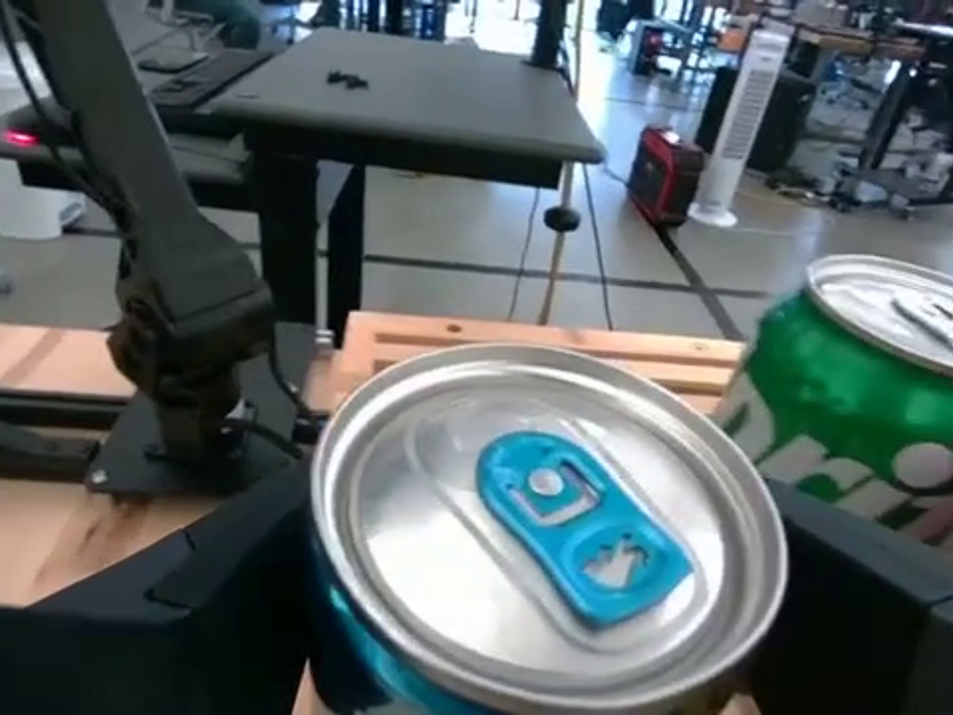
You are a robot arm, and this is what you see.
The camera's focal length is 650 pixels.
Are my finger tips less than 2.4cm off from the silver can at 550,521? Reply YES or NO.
NO.

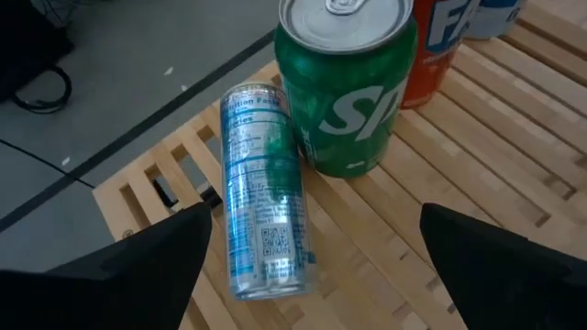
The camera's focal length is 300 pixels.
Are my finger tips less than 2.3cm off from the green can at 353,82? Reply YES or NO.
NO.

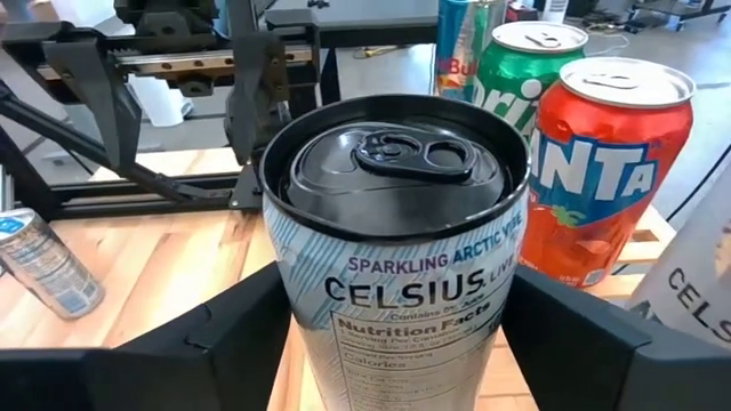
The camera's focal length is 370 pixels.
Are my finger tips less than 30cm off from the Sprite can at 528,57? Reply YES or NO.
YES.

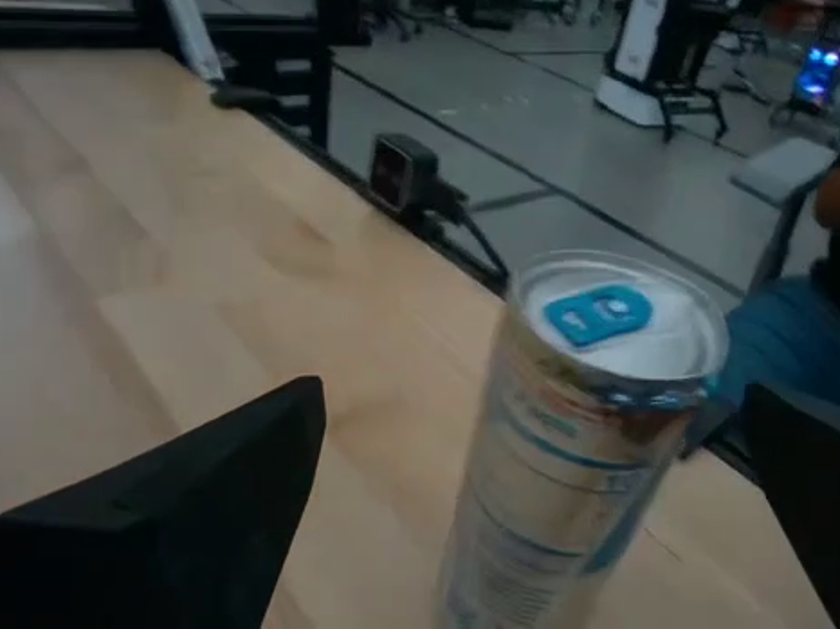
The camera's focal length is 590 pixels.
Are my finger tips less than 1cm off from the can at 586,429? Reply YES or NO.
NO.

